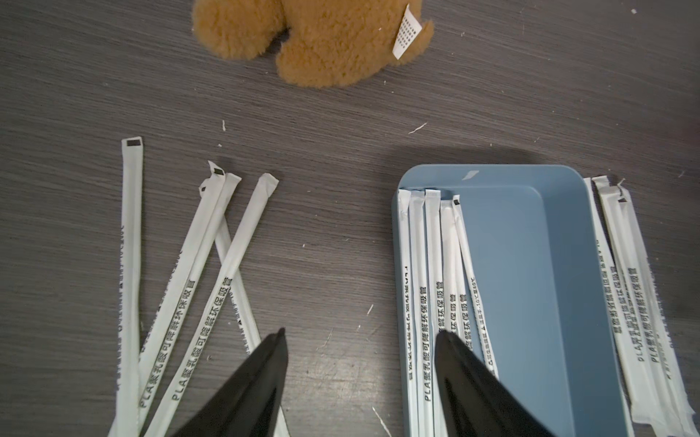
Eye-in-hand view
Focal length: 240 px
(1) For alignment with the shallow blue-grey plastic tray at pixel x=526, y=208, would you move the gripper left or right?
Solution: Right, as far as I can tell.
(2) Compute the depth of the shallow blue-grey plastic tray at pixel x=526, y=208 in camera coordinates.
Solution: 0.256 meters from the camera.
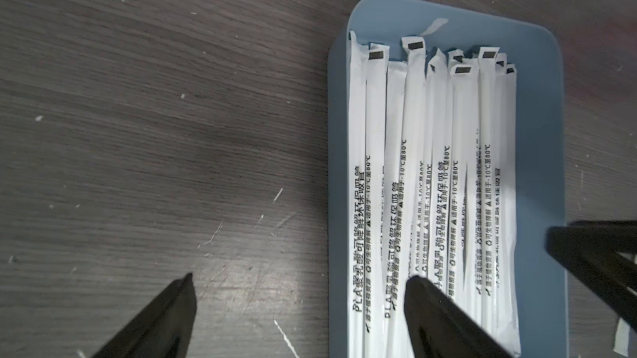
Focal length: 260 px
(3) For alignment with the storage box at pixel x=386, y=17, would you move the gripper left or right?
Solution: Right, as far as I can tell.
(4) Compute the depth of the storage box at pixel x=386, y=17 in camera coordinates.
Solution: 0.171 meters from the camera.
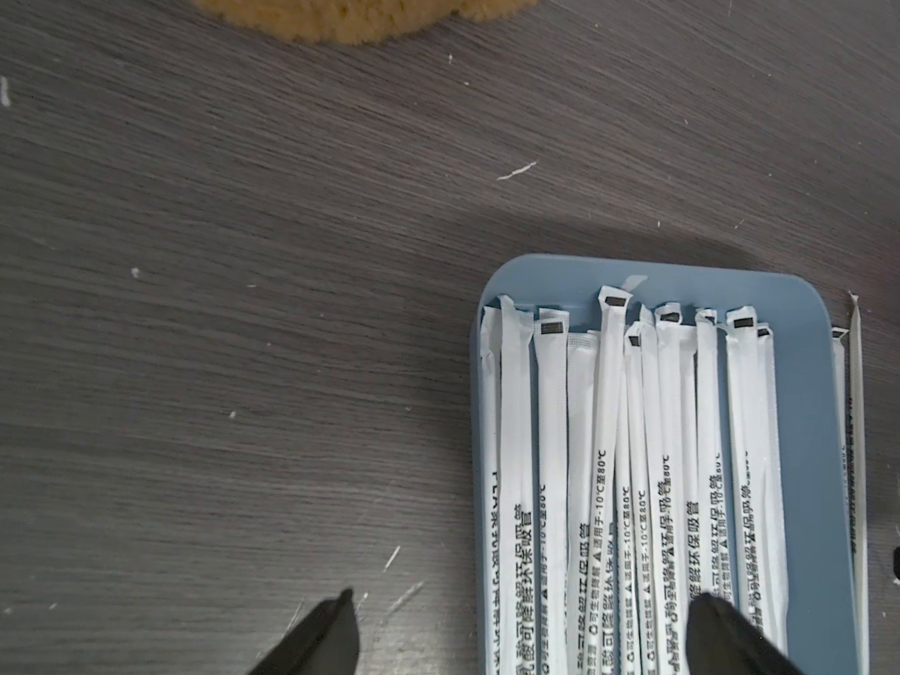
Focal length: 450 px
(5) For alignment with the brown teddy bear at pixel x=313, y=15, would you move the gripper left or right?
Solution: Left, as far as I can tell.
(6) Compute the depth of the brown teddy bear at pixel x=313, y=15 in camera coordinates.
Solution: 0.170 meters from the camera.
